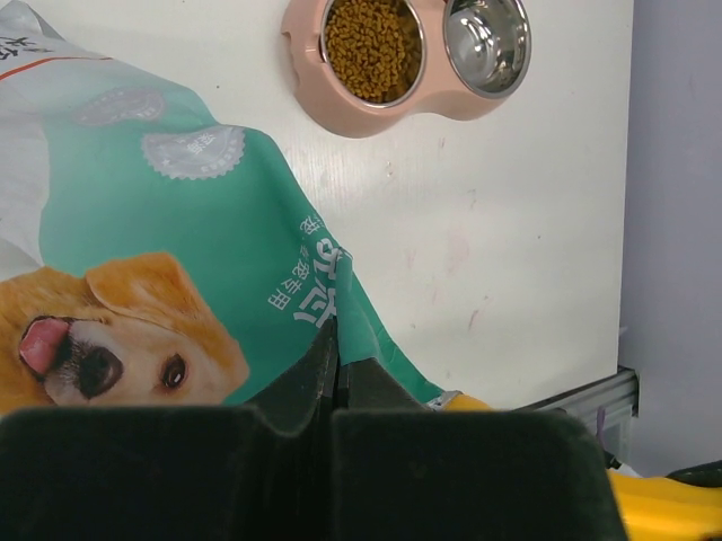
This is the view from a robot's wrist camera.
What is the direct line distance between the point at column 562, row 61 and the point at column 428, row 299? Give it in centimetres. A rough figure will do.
40 cm
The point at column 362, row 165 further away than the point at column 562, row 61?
nope
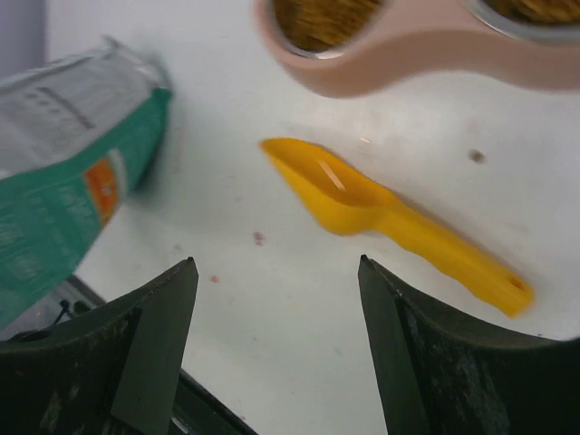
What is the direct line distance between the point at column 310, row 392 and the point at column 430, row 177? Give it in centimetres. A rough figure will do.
25 cm
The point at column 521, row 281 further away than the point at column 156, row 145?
nope
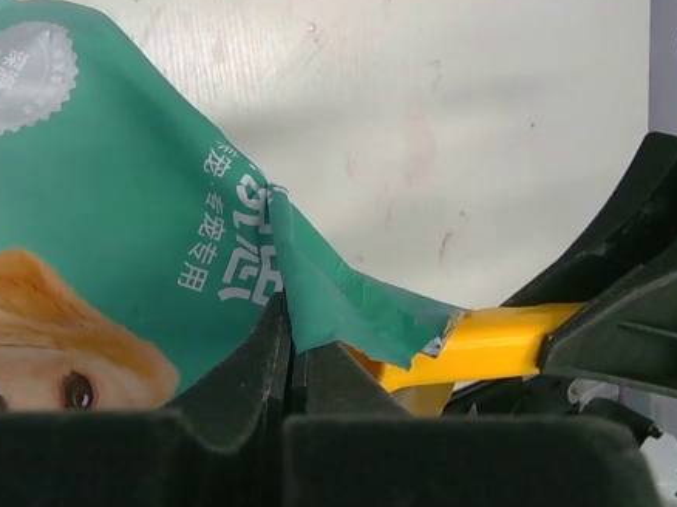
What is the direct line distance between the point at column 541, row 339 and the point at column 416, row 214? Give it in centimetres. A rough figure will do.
34 cm
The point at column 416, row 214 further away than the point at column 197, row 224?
yep
